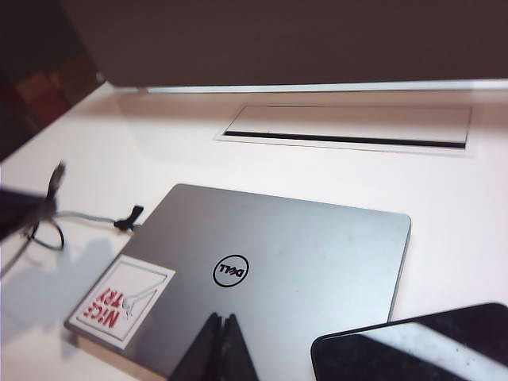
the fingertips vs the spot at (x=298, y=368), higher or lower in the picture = higher
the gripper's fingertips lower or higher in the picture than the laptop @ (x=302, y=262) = lower
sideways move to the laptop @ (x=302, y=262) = right: 0.049 m
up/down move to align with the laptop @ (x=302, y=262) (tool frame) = down: 0.175 m
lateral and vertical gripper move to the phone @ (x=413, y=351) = right: 0.125 m, then down: 0.168 m
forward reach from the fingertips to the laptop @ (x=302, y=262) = 0.215 m
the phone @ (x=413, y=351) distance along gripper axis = 0.112 m
